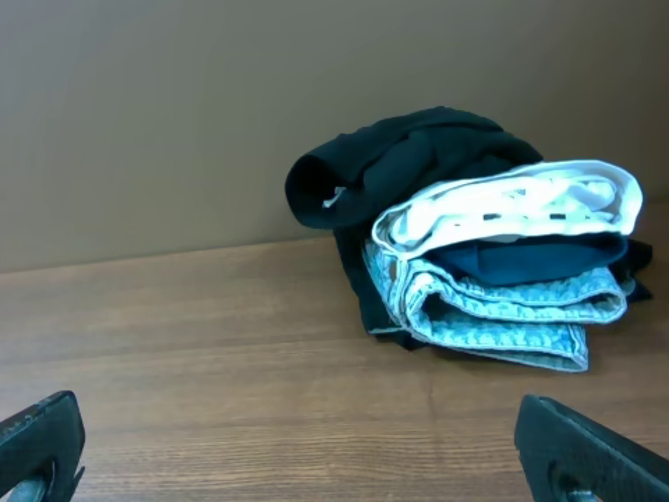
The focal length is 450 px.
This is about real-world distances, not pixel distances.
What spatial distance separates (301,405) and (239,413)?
1.95 inches

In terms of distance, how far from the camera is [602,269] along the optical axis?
1.186 ft

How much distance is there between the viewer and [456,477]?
0.928ft

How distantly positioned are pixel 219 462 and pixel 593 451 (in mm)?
289

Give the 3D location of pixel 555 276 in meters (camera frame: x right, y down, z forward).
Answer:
(0.173, 0.020, 0.363)

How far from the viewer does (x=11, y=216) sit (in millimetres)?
603

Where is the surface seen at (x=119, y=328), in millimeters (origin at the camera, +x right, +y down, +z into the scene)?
(-234, 84, 478)

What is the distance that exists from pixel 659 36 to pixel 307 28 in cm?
39.4

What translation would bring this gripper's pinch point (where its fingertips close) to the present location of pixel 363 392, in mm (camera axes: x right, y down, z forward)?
(27, 76, 261)

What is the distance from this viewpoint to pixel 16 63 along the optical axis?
20.08 inches

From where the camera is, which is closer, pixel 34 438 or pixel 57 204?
pixel 34 438

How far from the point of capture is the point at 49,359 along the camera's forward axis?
0.439m

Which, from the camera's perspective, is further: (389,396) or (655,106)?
(655,106)

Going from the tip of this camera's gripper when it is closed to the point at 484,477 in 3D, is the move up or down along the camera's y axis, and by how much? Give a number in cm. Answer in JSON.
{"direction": "down", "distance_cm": 10.4}

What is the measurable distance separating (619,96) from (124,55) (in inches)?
23.04

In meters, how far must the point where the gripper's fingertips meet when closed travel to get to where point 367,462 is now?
0.231

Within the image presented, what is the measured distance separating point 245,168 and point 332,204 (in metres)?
0.165

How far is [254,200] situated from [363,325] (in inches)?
10.31

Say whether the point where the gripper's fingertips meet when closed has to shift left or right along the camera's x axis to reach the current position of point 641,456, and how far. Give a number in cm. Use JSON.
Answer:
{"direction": "right", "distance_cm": 5.1}

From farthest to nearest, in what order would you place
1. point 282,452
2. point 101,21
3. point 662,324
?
1. point 101,21
2. point 662,324
3. point 282,452

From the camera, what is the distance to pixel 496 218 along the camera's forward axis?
35.2 cm

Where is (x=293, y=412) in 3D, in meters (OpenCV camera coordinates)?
(-0.032, 0.123, 0.345)

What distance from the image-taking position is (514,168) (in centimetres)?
39.1

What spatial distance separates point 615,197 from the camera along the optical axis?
1.254 ft

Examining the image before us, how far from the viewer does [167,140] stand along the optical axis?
56.0 cm

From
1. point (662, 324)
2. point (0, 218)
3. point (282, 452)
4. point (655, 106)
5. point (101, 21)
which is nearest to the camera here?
point (282, 452)

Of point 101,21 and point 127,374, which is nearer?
point 127,374
